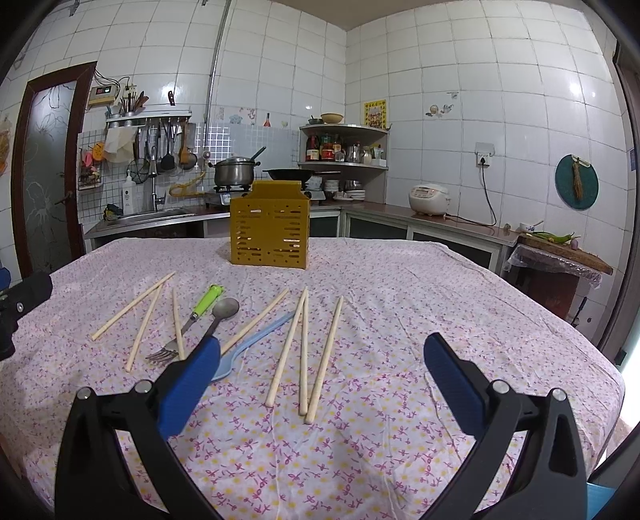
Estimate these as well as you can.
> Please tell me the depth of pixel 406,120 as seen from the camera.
about 167.5 centimeters
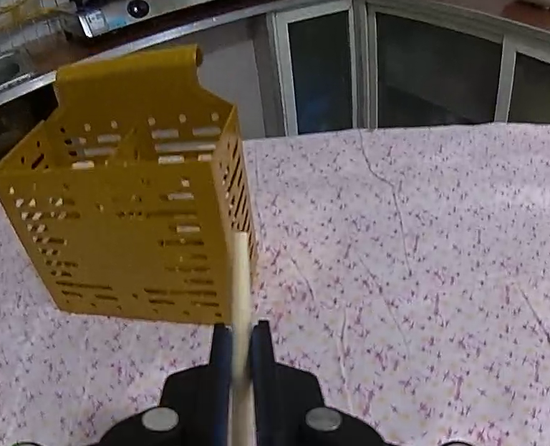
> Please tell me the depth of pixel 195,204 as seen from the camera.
about 23.3 centimeters
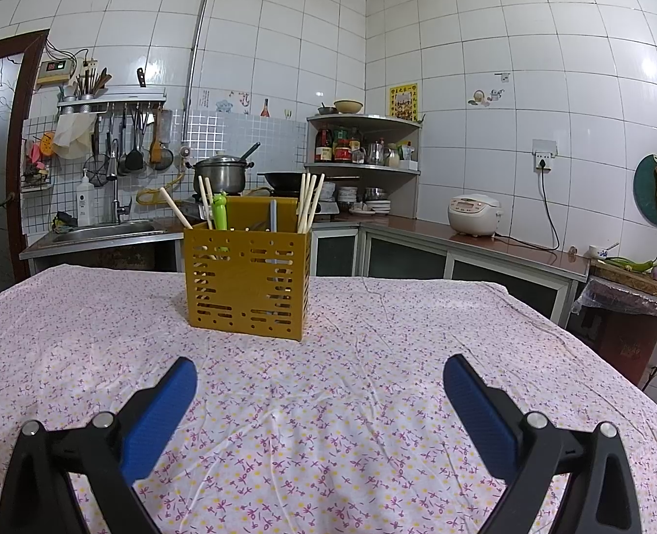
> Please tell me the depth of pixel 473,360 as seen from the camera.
about 32.1 centimeters
